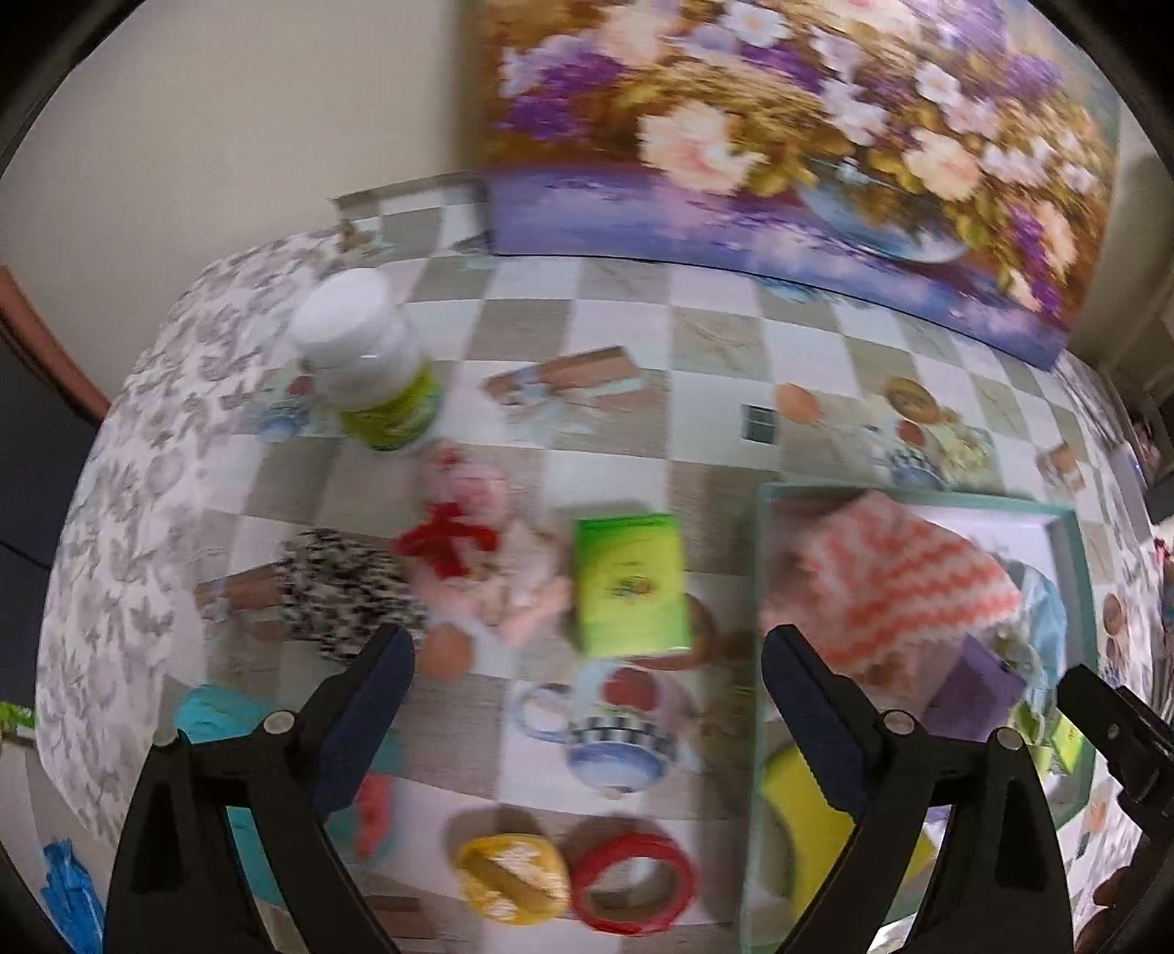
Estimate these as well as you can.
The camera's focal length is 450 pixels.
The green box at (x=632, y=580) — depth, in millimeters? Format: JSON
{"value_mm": 191}
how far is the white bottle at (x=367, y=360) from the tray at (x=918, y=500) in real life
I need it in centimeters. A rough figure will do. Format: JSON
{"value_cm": 29}
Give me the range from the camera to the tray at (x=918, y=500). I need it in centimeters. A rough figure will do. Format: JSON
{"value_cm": 20}
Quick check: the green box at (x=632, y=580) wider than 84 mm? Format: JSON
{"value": false}
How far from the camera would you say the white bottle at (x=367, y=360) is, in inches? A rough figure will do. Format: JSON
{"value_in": 7}
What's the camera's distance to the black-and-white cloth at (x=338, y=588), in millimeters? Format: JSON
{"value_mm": 185}
